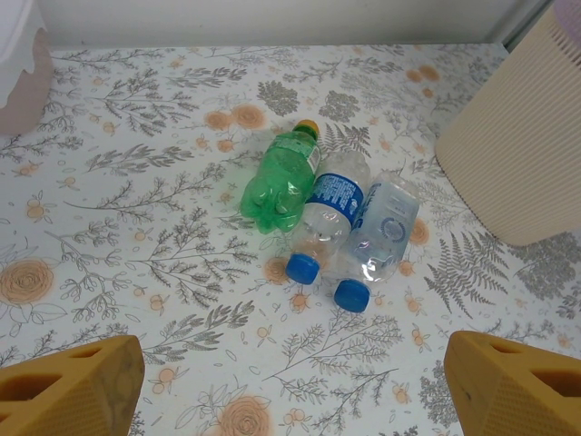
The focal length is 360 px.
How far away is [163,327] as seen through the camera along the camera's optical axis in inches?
12.35

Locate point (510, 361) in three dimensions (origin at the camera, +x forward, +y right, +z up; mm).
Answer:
(72, 46, -29)

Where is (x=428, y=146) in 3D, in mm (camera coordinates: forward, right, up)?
(526, 209, 106)

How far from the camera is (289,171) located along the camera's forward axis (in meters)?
0.35

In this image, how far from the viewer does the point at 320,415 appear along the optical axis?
1.040 feet

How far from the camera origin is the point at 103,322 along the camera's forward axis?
302mm

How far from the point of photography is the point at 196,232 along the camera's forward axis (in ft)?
1.19

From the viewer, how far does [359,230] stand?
0.36m

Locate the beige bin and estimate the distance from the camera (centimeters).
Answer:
[517, 136], 39.9 centimeters

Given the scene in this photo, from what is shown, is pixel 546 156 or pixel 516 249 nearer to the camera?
pixel 546 156

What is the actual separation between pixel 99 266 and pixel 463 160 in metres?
0.45

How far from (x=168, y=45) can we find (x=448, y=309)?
51.6cm

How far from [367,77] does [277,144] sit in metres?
0.27

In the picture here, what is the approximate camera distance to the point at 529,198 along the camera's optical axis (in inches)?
16.34

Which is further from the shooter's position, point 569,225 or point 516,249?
point 516,249

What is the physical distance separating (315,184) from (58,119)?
0.923 feet

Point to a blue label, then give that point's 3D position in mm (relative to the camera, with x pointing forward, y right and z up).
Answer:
(336,193), at (364, 50, 26)

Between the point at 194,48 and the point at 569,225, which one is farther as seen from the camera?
the point at 194,48

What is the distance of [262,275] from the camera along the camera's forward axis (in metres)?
0.36
